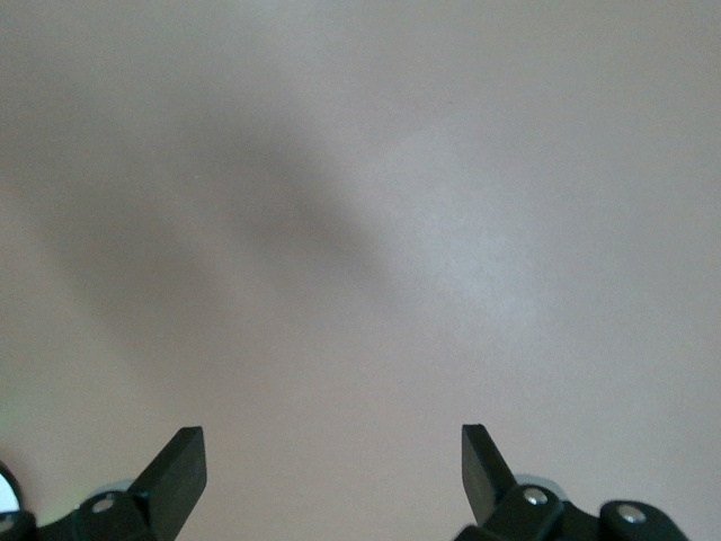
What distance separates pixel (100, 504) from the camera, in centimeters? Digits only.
10.2

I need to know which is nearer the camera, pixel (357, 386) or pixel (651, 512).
pixel (651, 512)

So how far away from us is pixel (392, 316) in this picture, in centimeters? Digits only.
45.9

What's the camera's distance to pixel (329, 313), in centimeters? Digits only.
46.3

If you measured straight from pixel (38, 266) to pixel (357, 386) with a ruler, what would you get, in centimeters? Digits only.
37.5

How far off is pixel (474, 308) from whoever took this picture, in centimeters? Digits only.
45.2

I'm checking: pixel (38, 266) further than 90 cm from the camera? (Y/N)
N

